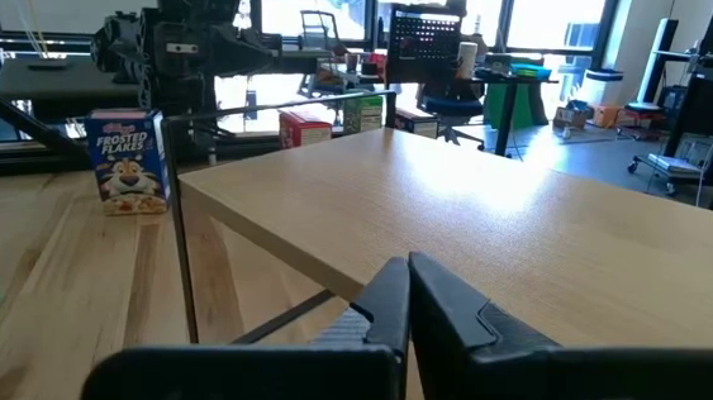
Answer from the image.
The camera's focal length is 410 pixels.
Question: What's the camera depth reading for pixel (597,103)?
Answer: 4.38 m.

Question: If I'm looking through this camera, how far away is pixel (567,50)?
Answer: 4.32 m.

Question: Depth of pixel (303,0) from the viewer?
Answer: 3.32 m.

